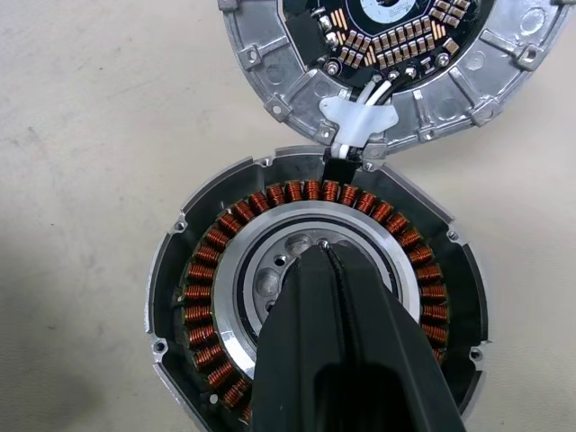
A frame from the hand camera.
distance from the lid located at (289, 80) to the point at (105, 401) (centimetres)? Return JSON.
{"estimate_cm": 11.6}
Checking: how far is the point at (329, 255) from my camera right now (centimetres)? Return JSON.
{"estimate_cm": 9.0}
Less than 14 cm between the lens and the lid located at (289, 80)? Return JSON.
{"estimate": true}
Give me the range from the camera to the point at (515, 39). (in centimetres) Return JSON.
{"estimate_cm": 9.7}
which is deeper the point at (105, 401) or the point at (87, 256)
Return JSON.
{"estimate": "point at (87, 256)"}
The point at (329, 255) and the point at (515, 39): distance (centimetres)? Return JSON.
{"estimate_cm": 7.9}
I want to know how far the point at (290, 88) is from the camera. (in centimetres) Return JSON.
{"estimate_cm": 11.2}
